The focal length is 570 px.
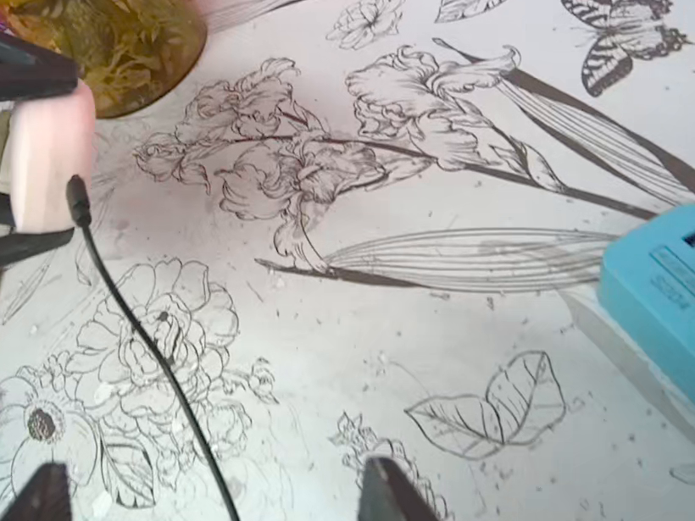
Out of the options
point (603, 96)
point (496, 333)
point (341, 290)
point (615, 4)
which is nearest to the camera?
point (496, 333)

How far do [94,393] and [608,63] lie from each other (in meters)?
0.350

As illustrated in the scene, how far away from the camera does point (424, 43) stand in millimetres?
409

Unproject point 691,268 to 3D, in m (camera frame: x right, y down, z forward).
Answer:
(0.129, -0.001, 0.265)

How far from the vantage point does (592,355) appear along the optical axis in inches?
11.29

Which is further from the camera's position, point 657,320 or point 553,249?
point 553,249

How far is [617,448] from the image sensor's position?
26.8cm

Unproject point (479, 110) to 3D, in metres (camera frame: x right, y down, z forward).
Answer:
(0.076, -0.087, 0.368)

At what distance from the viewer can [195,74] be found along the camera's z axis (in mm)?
457

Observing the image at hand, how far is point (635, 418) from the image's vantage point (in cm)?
27.2

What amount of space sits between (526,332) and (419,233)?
7.1 cm

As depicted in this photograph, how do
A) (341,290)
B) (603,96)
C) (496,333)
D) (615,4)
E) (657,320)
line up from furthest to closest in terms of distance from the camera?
1. (615,4)
2. (603,96)
3. (341,290)
4. (496,333)
5. (657,320)

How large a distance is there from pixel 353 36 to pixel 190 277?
214 mm

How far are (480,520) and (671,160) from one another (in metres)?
0.189

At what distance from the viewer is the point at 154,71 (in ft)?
1.438

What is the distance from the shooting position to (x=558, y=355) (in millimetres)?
289

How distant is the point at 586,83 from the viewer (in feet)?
1.184

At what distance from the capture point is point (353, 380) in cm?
30.1

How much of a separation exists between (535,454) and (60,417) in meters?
0.247

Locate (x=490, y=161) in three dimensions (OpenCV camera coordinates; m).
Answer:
(0.077, -0.055, 0.348)

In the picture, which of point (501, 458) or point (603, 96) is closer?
point (501, 458)

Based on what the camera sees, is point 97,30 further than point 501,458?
Yes

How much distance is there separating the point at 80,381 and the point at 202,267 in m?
0.098
